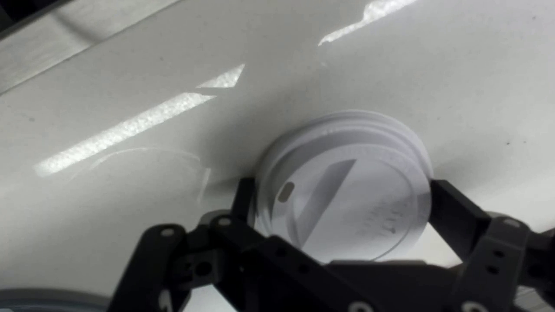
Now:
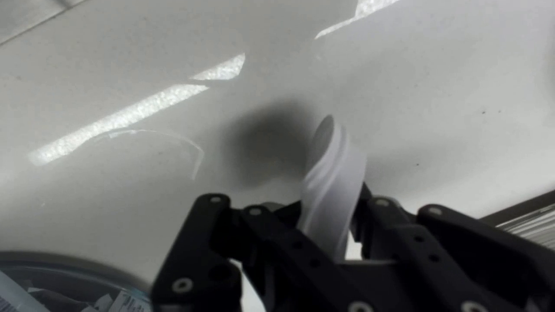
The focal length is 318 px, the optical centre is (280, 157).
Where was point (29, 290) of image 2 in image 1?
out of view
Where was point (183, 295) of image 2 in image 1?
on the gripper
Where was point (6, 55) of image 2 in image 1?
[19, 97]
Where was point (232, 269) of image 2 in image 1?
on the gripper
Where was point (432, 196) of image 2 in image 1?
hidden
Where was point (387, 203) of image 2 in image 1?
on the gripper
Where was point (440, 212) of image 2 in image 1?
on the gripper
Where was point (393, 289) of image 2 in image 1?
on the gripper
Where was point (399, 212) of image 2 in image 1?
on the gripper
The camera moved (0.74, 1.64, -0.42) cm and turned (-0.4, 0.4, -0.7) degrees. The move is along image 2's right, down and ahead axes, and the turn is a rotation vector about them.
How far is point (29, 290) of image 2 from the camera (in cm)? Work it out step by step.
Same point in image 1: out of view, so can't triangulate
Depth by eye ~ 16.3 cm
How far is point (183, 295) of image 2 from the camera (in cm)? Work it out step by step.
Same point in image 1: it moves with the camera, so can't triangulate
Depth by eye ~ 8.1 cm
